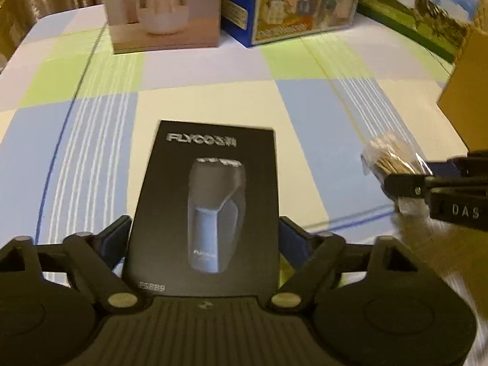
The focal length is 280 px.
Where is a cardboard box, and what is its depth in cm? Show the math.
Position in the image: (205, 228)
Edge pixels: (137, 206), (277, 216)
Apparent span = √((277 - 137)² + (216 - 206)²) = 140 px
True span ≈ 7.4 cm
Depth = focal length · true span / apparent span = 280 · 7.4 / 140 = 14.8 cm
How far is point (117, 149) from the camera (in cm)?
22.9
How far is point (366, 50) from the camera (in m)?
0.35
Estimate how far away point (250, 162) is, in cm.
16.3
